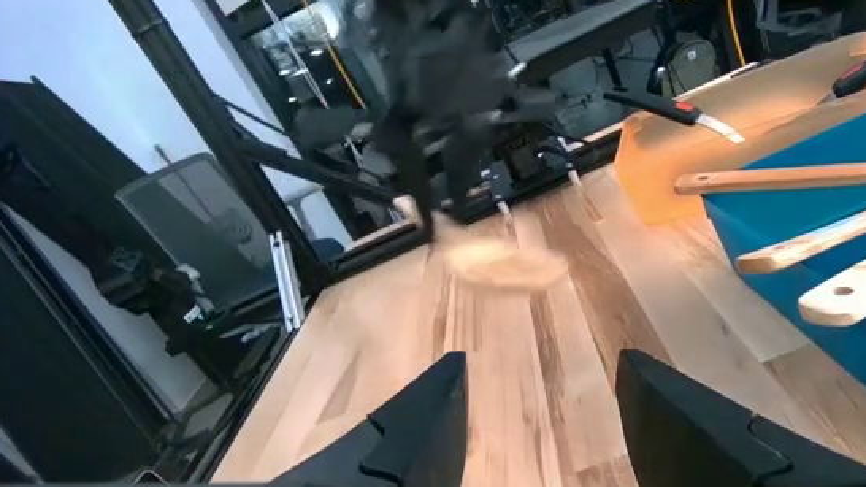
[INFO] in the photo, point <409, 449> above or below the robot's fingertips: below
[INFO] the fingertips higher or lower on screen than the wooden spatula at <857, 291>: lower
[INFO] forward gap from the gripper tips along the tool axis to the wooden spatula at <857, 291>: 0.10 m
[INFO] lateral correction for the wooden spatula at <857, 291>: right
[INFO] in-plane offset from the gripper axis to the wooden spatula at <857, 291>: right: 0.13 m / down: 0.02 m
